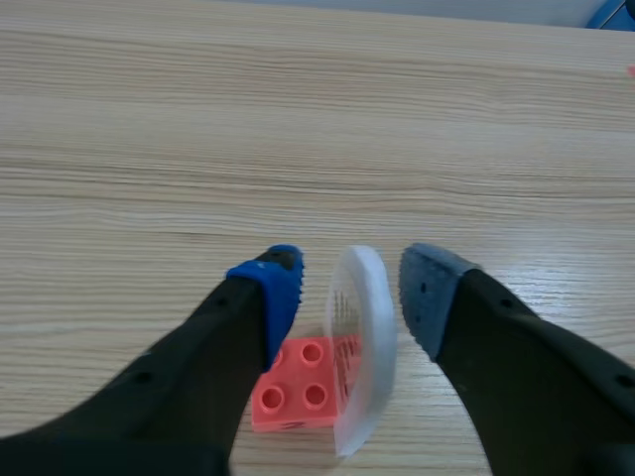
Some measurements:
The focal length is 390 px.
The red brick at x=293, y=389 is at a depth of 141 mm.
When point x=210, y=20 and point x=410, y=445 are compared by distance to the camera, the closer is point x=410, y=445.
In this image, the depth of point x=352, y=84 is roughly 284 mm.
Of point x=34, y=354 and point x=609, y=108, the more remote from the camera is point x=609, y=108.
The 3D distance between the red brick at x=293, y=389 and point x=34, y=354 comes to 116 mm.
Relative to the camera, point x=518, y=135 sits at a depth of 269 mm.
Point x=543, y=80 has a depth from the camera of 309 mm.
